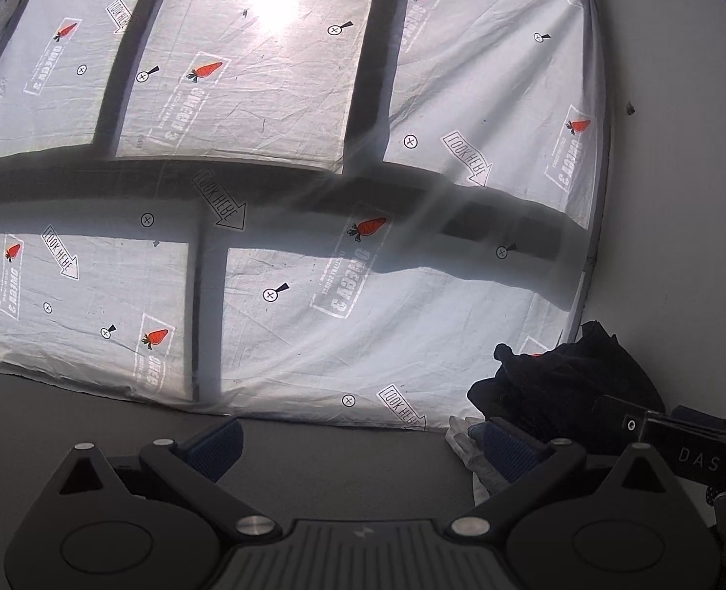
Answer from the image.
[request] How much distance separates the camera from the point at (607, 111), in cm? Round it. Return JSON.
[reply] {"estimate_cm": 68}
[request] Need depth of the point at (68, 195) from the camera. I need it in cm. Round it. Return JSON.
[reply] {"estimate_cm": 57}
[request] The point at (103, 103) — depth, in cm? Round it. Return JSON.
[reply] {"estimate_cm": 55}
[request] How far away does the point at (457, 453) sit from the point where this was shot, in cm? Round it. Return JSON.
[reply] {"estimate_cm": 69}
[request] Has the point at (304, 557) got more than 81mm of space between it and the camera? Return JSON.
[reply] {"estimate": false}
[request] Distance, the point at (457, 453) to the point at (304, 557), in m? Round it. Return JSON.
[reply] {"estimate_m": 0.73}
